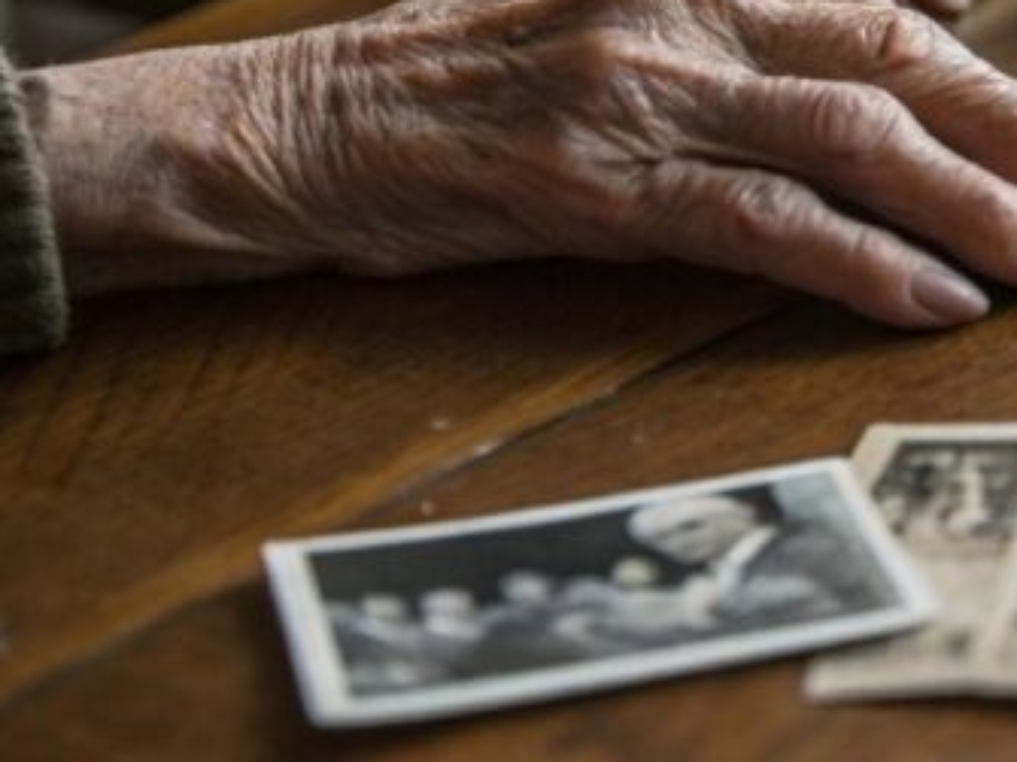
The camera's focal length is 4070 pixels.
Along the viewing direction, how far away is the black and white photograph at pixel (587, 596)? No need to be exact. Say it as you would aloud.
Answer: Seventy-two centimetres.
Distance of pixel (721, 250) from the lens? No need to be exact. Say it as you would aloud.
Answer: Eighty-two centimetres.
Distance from pixel (854, 68) to the black and white photograph at pixel (587, 596)? No need to be exact. Say it as you would aloud.
Answer: Fifteen centimetres.
I need the actual distance from pixel (721, 250) to pixel (101, 566), not the on-screen one. No need to be exact. Say it as you would aloud.
Answer: Fourteen centimetres.
Depth of pixel (854, 68) from the viewer? No need to be exact. Say it as you would aloud.
Answer: Eighty-four centimetres.
Camera distance of pixel (101, 566)? No need to be exact. Say it as you would aloud.
Answer: Seventy-five centimetres.
